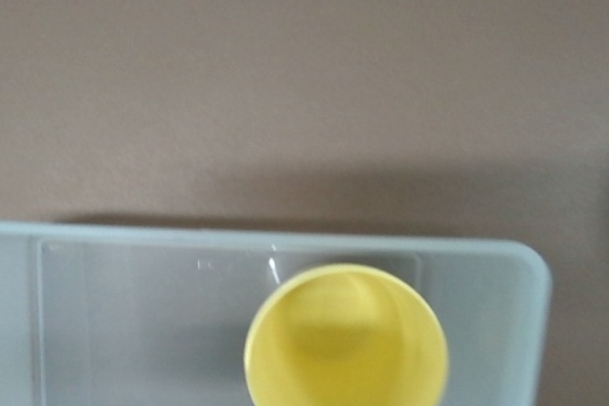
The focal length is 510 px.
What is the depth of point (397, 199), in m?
0.270
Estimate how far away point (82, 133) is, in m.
0.276
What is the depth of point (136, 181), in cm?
27.8
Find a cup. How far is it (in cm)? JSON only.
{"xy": [347, 352], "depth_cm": 27.7}
